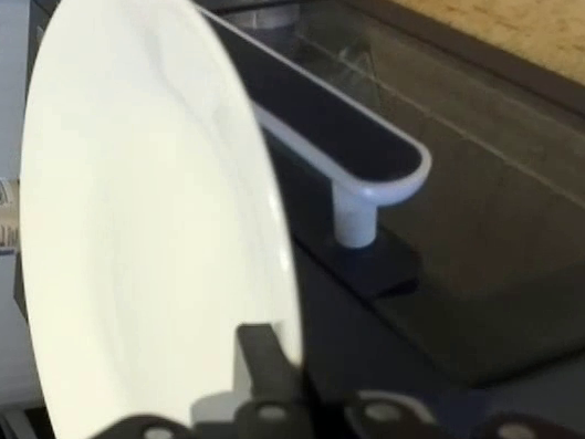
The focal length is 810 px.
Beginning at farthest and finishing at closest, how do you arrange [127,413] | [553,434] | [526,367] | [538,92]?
1. [538,92]
2. [127,413]
3. [526,367]
4. [553,434]

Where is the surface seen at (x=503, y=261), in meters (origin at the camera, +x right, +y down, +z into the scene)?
(0.060, 0.013, 0.253)

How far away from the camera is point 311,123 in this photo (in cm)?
23.6

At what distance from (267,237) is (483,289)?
0.338ft

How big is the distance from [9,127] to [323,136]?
57.47 inches

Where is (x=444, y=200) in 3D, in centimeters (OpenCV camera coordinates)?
(4.9, -0.6, 28.6)

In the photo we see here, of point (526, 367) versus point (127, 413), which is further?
point (127, 413)

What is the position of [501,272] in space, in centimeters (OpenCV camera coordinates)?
(5.8, 1.6, 24.7)

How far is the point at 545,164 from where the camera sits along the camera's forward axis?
31.6cm

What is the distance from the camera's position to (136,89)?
0.214m

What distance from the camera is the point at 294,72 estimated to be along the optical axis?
26.0 centimetres

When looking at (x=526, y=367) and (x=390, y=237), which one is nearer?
(x=526, y=367)

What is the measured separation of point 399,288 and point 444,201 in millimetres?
62

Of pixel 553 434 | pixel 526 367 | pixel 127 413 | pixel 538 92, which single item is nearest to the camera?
pixel 553 434

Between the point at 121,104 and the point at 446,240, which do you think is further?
the point at 446,240

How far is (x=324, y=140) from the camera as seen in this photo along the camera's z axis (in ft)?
0.747

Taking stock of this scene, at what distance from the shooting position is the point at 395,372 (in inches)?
8.18

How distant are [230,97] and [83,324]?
0.426ft

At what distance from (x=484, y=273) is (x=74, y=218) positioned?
0.126 meters

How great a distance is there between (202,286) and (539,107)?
8.24 inches

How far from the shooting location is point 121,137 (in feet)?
0.745

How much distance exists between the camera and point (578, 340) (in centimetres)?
22.3

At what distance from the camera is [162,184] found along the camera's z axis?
0.215m
